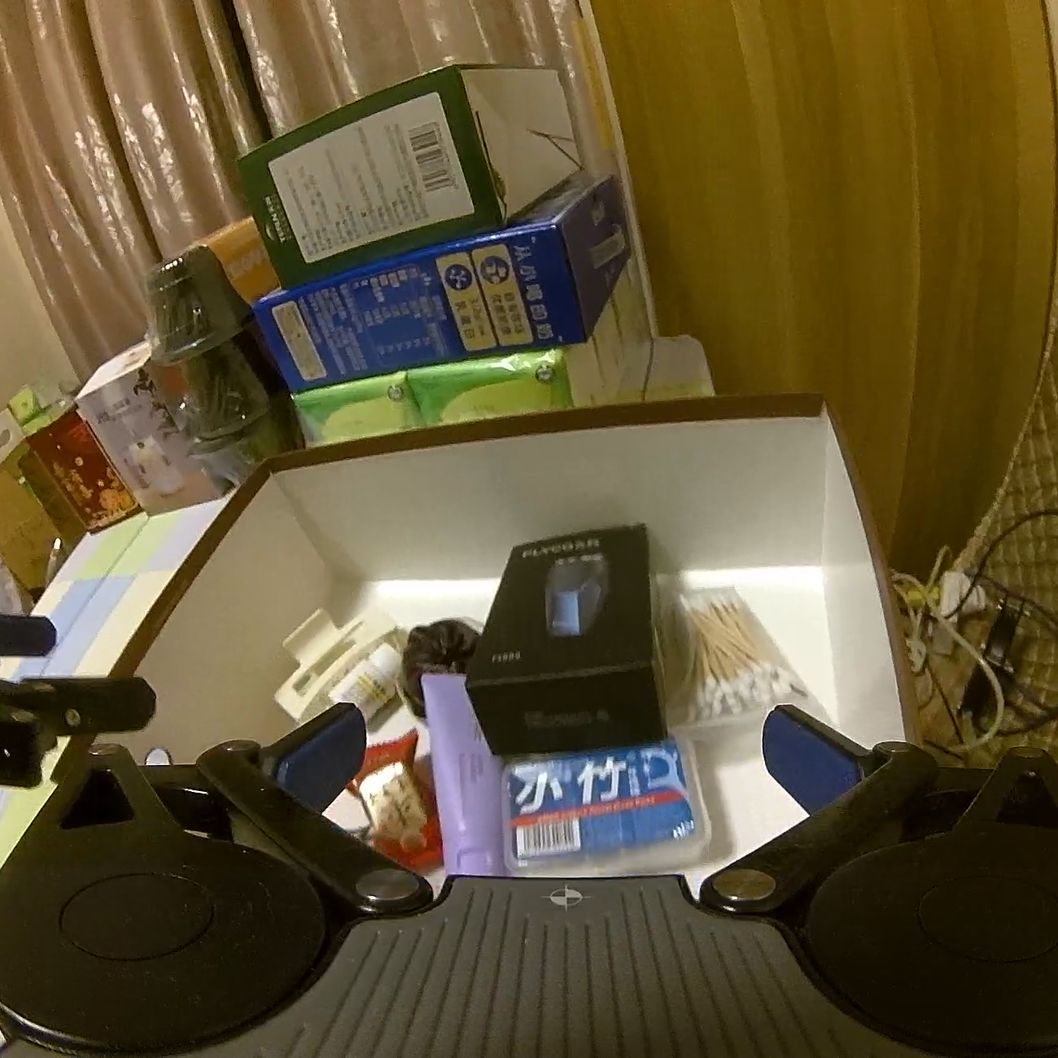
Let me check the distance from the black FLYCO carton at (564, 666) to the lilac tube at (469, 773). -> 2.8 in
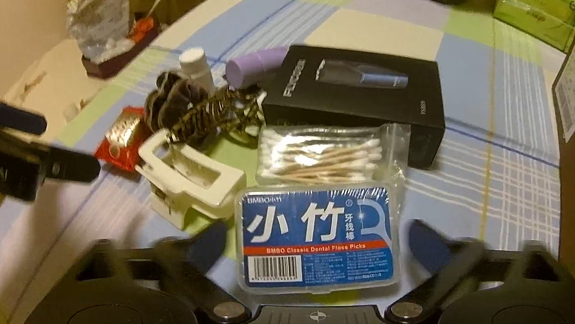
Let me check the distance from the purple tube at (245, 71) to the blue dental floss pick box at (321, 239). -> 6.2 in
